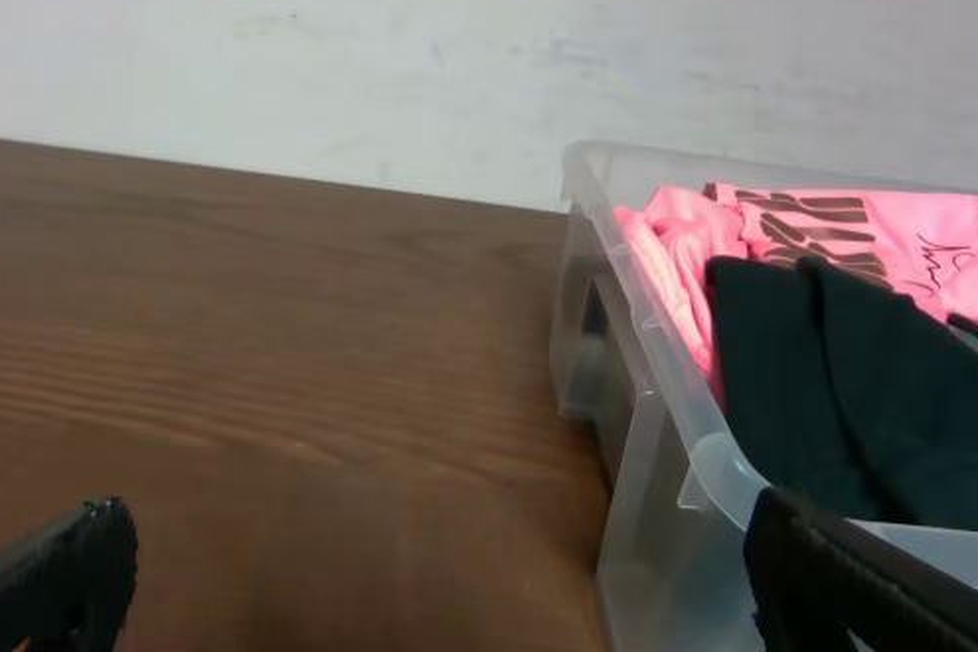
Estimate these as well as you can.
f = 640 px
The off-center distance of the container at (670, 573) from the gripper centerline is 9 cm right.
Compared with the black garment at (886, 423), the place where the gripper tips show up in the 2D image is lower.
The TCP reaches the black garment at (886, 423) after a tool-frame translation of 15 cm right, 6 cm down and 10 cm forward.
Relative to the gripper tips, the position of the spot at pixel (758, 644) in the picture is lower.
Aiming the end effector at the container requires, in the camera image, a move down.
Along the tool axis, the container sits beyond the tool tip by 8 cm.
